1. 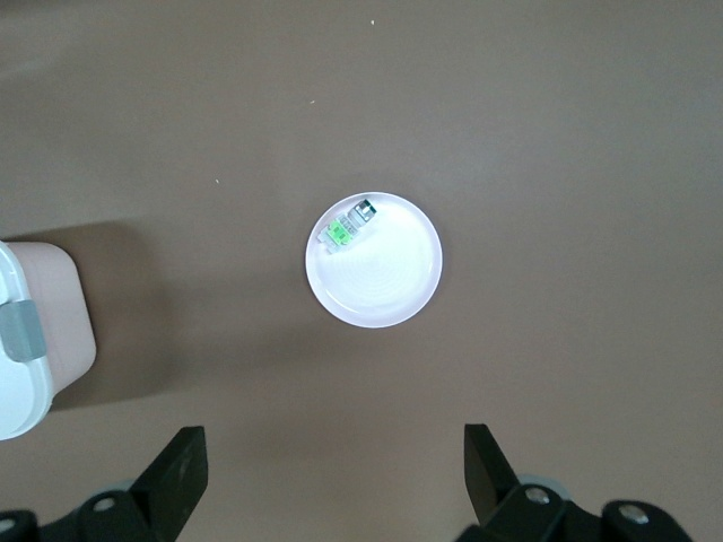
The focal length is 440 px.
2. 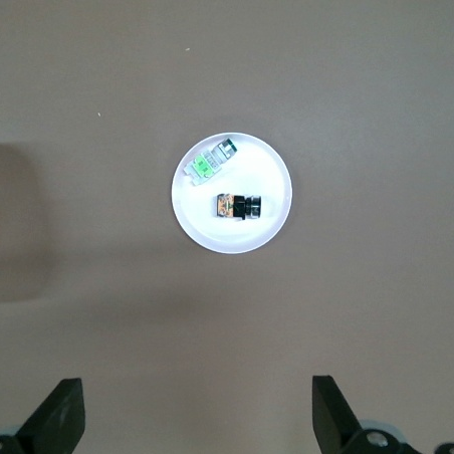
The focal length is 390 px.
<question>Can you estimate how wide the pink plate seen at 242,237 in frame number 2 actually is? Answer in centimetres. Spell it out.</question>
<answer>nineteen centimetres</answer>
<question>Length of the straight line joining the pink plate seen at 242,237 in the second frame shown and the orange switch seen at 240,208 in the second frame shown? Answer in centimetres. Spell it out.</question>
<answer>five centimetres</answer>
